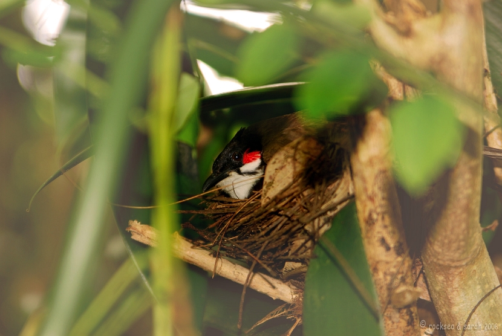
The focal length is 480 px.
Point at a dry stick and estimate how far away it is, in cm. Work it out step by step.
Location: (234, 271)
Opposite edges: (172, 245), (297, 298)
Size in pixels = √((297 - 172)² + (298 - 245)²) = 136 px
Physical size ≈ 7.8 cm
Distance = focal length × physical size / size in pixels = 480 × 7.8 / 136 = 27.5 cm
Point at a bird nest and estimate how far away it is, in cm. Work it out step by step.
Location: (283, 208)
Opposite edges: (227, 258), (347, 145)
Size in pixels = √((347 - 227)² + (258 - 145)²) = 165 px
Physical size ≈ 9.9 cm
Distance = focal length × physical size / size in pixels = 480 × 9.9 / 165 = 28.8 cm
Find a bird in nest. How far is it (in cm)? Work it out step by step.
Location: (252, 154)
Opposite edges: (202, 190), (299, 114)
Size in pixels = √((299 - 202)² + (190 - 114)²) = 123 px
Physical size ≈ 9.3 cm
Distance = focal length × physical size / size in pixels = 480 × 9.3 / 123 = 36.3 cm
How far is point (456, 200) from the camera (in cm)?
20.9
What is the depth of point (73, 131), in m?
0.29
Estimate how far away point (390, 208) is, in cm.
22.0
